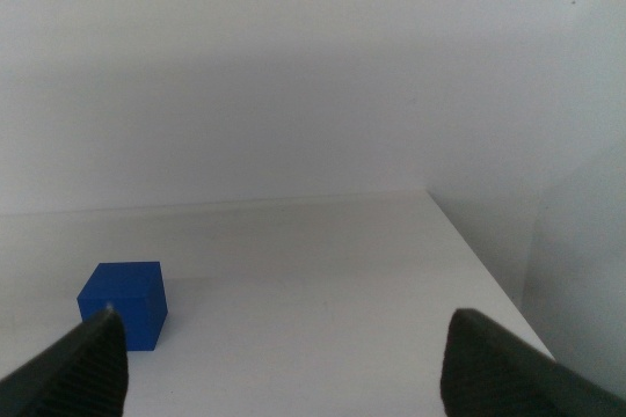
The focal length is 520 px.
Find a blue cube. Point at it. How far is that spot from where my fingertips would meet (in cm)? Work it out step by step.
Where the fingertips would meet: at (286, 347), depth ≈ 11.9 cm
Blue cube: at (124, 285), depth ≈ 40.1 cm
Ahead = object depth − fingertip depth = 40.1 − 11.9 = 28.2 cm
Right of the fingertips ≈ -10.8 cm
Down from the fingertips ≈ 2.8 cm
Total distance = √(ahead² + right² + down²) = √(28.2² + (-10.8)² + 2.8²) = 30.3 cm
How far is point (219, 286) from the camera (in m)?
0.485
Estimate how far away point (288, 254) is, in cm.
53.5
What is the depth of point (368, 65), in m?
0.601
